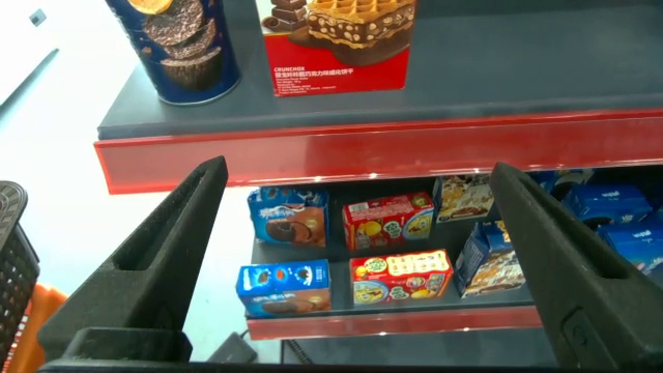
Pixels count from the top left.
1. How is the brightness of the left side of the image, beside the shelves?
It is very bright, nearly washed out.
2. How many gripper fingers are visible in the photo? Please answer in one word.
Two
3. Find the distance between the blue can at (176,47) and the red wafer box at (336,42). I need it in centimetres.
10.4 cm
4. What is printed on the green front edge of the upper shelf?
The shelf's front edge is red, not green.
